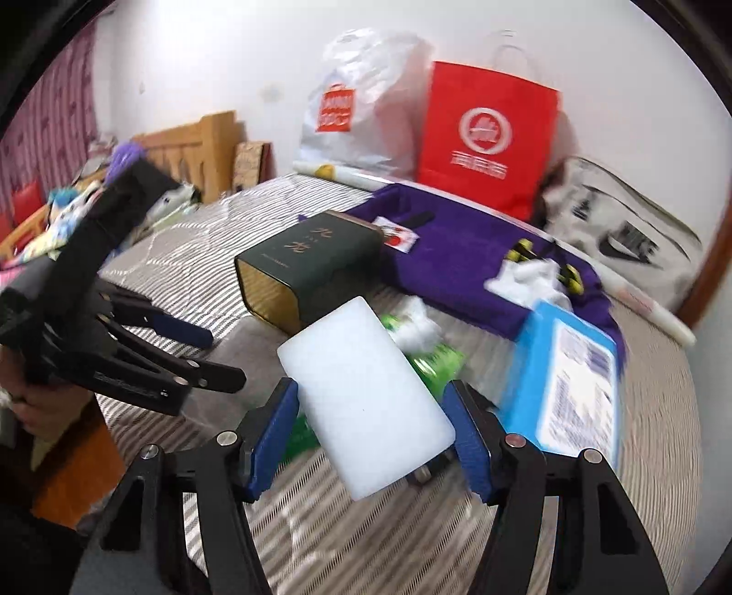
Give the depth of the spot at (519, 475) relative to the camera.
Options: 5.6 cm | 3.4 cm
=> 5.6 cm
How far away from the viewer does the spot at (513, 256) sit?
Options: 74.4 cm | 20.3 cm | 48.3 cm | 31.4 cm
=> 31.4 cm
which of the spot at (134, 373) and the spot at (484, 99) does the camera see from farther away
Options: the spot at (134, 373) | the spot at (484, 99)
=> the spot at (484, 99)
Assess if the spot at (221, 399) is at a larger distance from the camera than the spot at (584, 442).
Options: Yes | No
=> Yes
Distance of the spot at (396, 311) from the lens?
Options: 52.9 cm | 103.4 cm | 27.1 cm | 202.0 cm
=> 27.1 cm
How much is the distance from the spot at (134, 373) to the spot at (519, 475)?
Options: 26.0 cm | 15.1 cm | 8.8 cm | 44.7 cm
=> 15.1 cm
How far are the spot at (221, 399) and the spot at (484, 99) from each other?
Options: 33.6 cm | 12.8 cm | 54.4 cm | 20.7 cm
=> 54.4 cm
